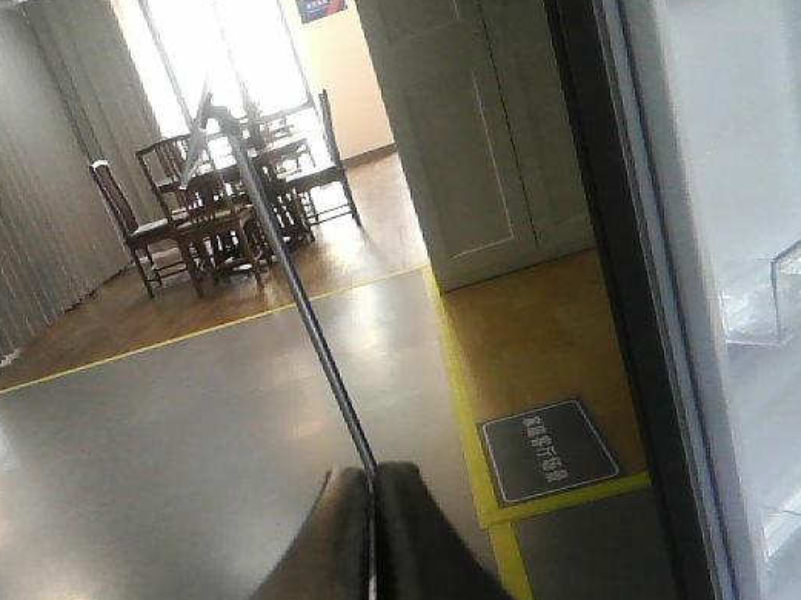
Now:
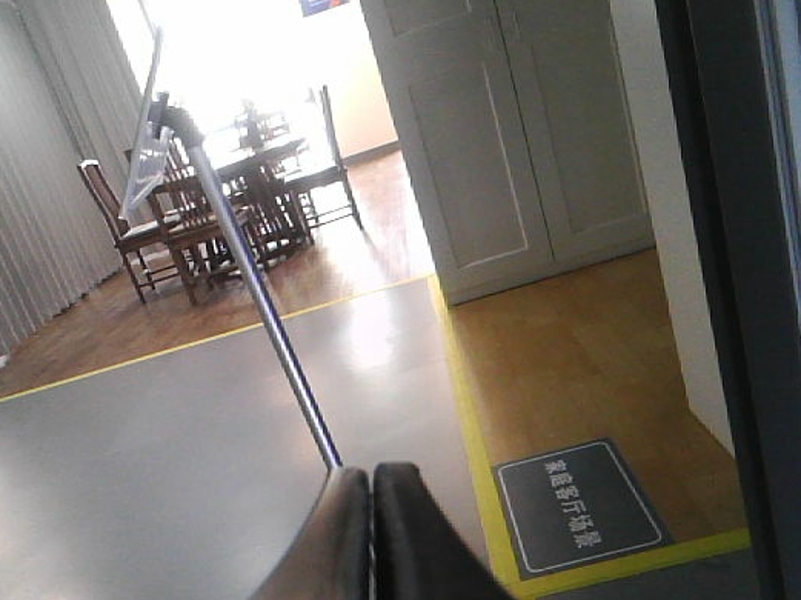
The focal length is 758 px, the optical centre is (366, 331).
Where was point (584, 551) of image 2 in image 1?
[554, 484]
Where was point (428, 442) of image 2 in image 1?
[420, 407]
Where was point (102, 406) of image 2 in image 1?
[119, 388]
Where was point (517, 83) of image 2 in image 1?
[502, 87]
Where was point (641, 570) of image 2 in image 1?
[600, 496]
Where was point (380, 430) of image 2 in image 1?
[378, 398]
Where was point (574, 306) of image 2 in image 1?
[554, 290]
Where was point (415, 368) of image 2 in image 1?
[410, 346]
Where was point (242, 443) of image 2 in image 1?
[252, 414]
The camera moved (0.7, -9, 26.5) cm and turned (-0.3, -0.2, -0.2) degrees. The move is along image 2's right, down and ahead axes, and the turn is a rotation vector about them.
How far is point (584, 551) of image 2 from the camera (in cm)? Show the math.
Same point in image 1: (554, 484)
Lens distortion: small
Corrected for the turn = (554, 484) rotated by (0.3, 0.2, 0.2) degrees = (556, 481)
Shift in y = 481 - 551 = -70 px
Pixels from centre = 481 - 331 = 150 px
Depth = (focal length * move down - pixels from centre * move ahead) / shift = (758 * (-9) - 150 * 26.5) / (-70) = (-6822 - 3975) / (-70) = -10797 / (-70) = 154.2 cm
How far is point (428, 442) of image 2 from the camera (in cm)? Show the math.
Same point in image 1: (420, 407)
Lens distortion: small
Corrected for the turn = (420, 407) rotated by (0.3, 0.2, 0.2) degrees = (422, 403)
Shift in y = 403 - 442 = -39 px
Pixels from centre = 403 - 331 = 72 px
Depth = (focal length * move down - pixels from centre * move ahead) / shift = (758 * (-9) - 72 * 26.5) / (-39) = (-6822 - 1908) / (-39) = -8730 / (-39) = 223.8 cm
